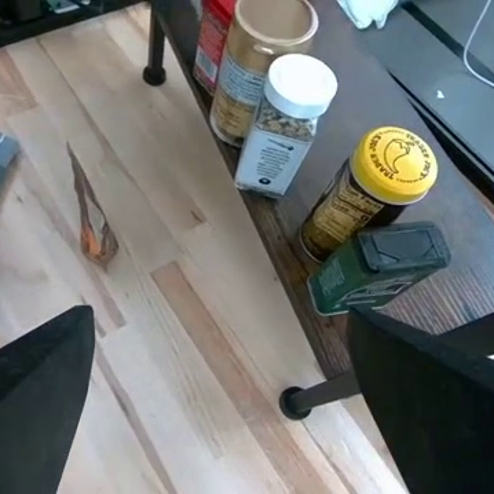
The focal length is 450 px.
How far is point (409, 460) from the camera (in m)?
0.083
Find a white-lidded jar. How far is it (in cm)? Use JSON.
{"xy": [300, 88], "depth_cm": 27.1}
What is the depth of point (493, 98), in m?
1.798
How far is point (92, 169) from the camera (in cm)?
49.6
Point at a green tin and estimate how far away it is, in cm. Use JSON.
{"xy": [388, 255], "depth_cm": 26.0}
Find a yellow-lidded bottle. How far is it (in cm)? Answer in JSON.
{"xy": [385, 178], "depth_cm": 25.1}
